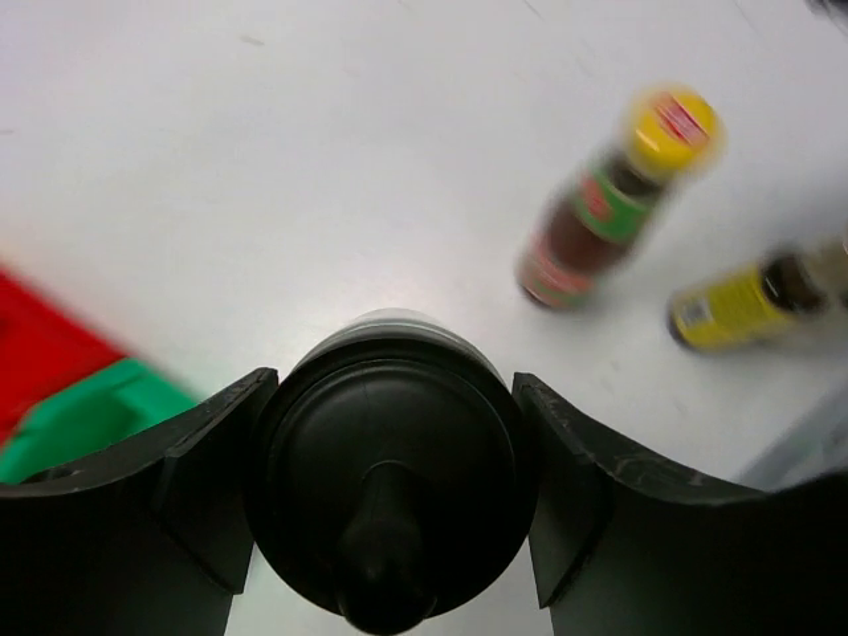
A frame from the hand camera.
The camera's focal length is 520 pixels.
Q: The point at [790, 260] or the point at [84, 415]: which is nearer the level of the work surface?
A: the point at [84, 415]
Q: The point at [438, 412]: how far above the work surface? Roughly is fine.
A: 24 centimeters
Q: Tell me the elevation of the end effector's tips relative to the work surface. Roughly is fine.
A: 21 centimeters
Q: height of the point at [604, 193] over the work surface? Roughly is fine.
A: 15 centimeters
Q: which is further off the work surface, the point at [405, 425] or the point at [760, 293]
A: the point at [405, 425]
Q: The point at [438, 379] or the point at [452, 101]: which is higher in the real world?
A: the point at [438, 379]
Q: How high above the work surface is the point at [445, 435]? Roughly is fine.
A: 24 centimeters
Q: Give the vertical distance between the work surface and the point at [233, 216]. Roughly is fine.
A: 0 centimeters
